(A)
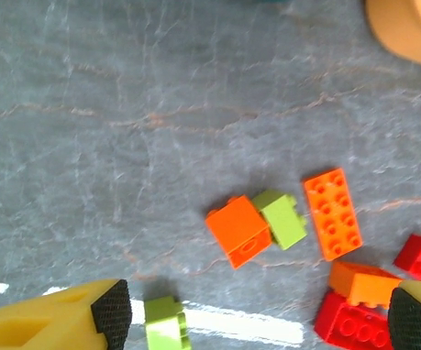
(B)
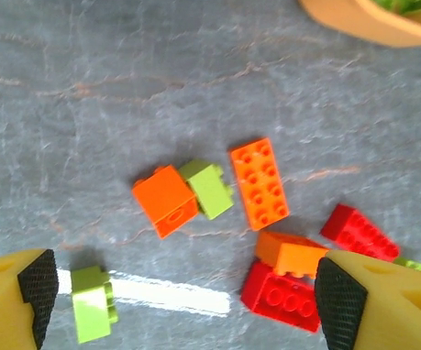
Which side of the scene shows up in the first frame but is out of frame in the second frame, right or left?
left

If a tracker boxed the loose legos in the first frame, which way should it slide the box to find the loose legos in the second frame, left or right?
left

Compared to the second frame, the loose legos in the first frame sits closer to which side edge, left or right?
right

